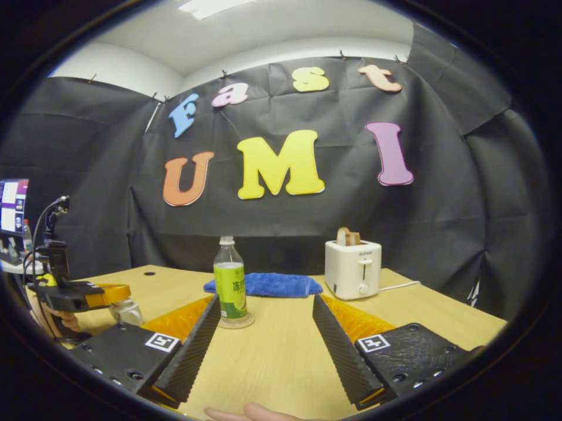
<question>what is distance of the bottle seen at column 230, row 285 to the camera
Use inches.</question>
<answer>about 12.6 inches</answer>
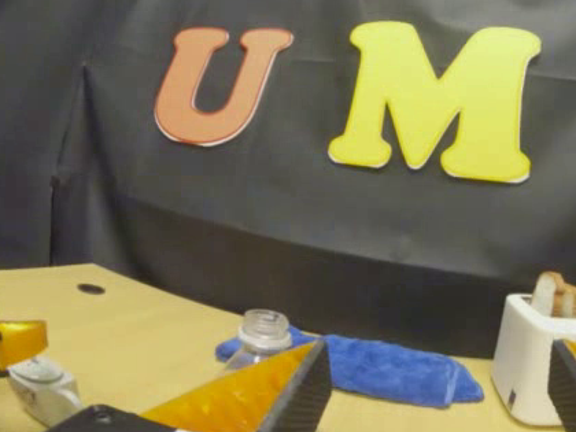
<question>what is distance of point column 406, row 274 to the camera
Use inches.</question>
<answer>about 27.9 inches</answer>
